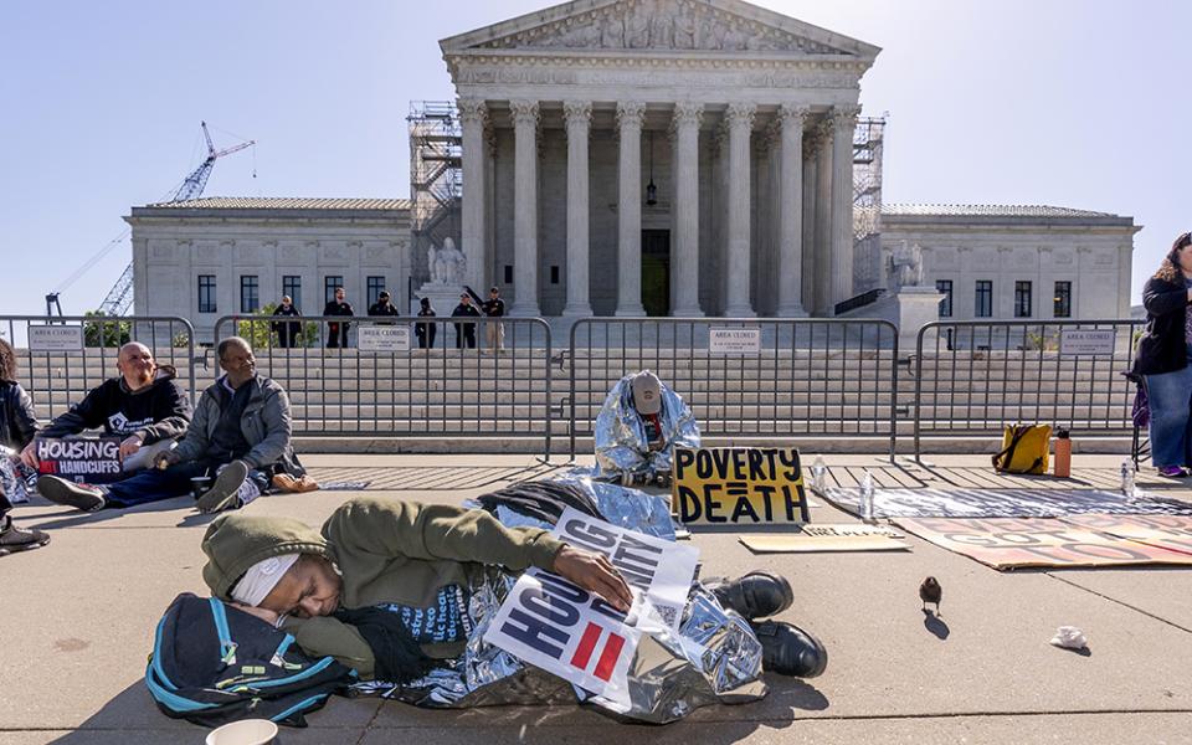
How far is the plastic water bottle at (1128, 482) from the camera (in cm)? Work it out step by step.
Edge pixels: (1126, 459), (1130, 501)
Actual span ≈ 33.7 cm
Apparent span = √((1130 − 1126)² + (501 − 459)²) = 42 px
Focal length ≈ 760 px
Depth = focal length × actual span ÷ apparent span = 760 × 33.7 ÷ 42 = 609.8 cm
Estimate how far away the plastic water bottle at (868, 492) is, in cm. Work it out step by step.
Edge pixels: (867, 470), (866, 521)
Actual span ≈ 37.1 cm
Apparent span = √((867 − 866)² + (521 − 470)²) = 51 px
Depth = focal length × actual span ÷ apparent span = 760 × 37.1 ÷ 51 = 552.9 cm
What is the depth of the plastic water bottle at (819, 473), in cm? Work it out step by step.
Edge pixels: (818, 456), (818, 494)
Actual span ≈ 32.4 cm
Apparent span = 494 − 456 = 38 px
Depth = focal length × actual span ÷ apparent span = 760 × 32.4 ÷ 38 = 648.0 cm
